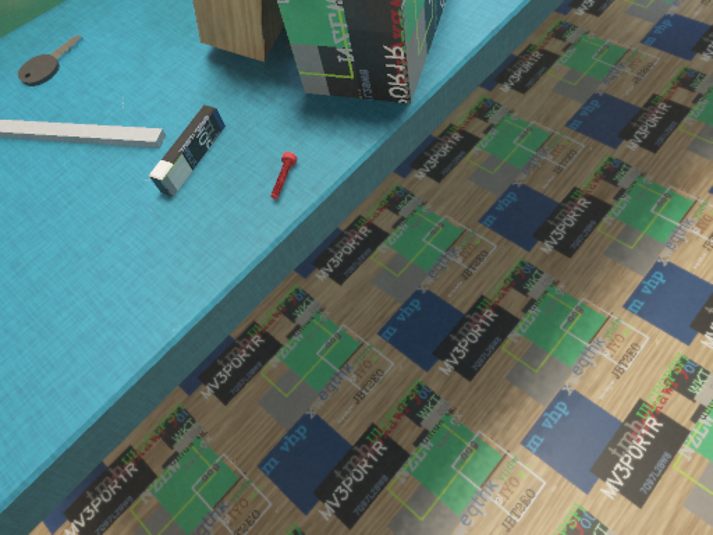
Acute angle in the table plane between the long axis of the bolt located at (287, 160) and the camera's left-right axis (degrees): 75
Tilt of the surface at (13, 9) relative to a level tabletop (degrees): 90
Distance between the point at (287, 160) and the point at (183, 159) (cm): 5
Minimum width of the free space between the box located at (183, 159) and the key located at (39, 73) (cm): 13
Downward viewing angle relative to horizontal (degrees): 58
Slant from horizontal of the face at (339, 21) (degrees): 90
